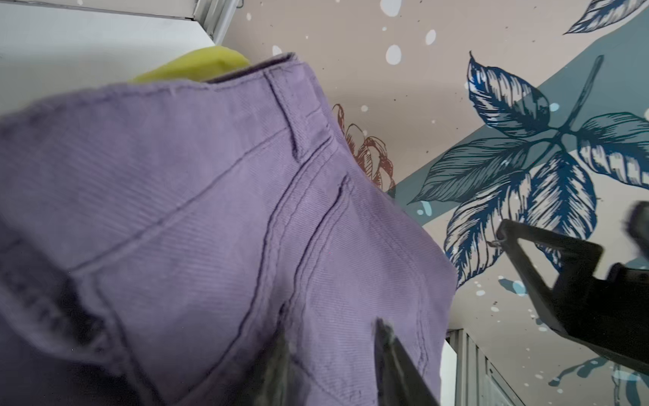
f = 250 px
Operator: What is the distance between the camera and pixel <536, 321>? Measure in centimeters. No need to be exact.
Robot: 43 centimeters from the camera.
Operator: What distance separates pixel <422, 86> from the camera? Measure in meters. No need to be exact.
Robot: The camera is 0.36 meters from pixel <422, 86>.
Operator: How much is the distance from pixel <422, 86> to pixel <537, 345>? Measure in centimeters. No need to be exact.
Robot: Roughly 47 centimeters in a straight line.
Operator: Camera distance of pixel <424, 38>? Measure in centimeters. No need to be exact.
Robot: 33 centimeters or so.
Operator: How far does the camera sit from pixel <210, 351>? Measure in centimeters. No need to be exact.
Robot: Roughly 9 centimeters from the viewpoint.
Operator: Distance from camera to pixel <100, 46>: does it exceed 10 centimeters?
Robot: Yes
